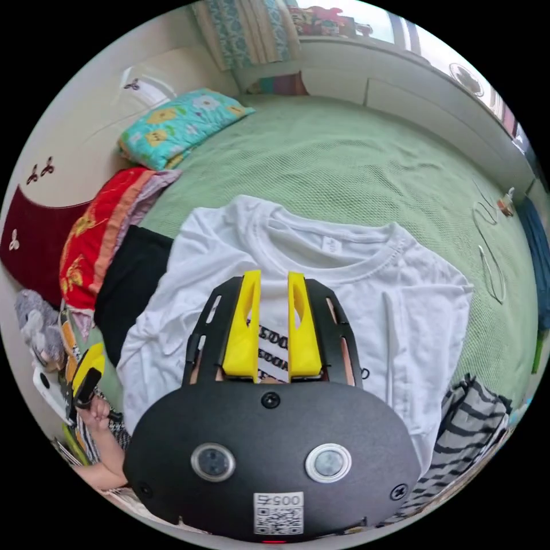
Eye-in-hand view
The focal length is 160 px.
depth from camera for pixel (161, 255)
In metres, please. About 0.260 metres.
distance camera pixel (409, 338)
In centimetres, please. About 15.0 centimetres.
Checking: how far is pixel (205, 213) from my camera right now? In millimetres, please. About 269 millimetres.
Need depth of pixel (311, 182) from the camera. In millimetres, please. About 262 millimetres.
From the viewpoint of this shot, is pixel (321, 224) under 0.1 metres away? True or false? False.
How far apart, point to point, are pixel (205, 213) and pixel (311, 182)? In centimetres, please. About 20.6 centimetres.
